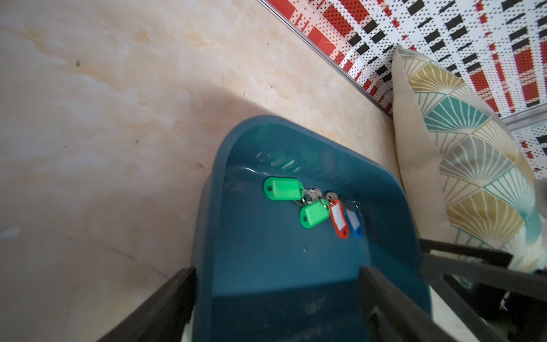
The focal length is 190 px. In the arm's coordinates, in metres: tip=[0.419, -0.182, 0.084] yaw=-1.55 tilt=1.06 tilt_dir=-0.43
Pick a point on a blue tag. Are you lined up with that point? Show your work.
Blue tag: at (353, 223)
Where the gripper would land, going straight down: (220, 272)
Gap right in the image ≈ 0.176 m
Gap up in the image ≈ 0.051 m
Image right, in the arm's axes = (cos(yaw), sin(yaw)) = (cos(-1.55), sin(-1.55)) = (0.021, -1.000)
Image up, in the arm's axes = (-sin(yaw), cos(yaw)) = (1.000, 0.021)
Move = gap right × image right + gap up × image up = 0.176 × (0.021, -1.000) + 0.051 × (1.000, 0.021) = (0.055, -0.175) m
New position = tip + move = (0.419, -0.182) + (0.055, -0.175) = (0.474, -0.357) m
Distance to move = √(0.055² + (-0.175)²) = 0.183 m
Lined up (within 0.02 m)? 0.183 ≥ 0.02, so no
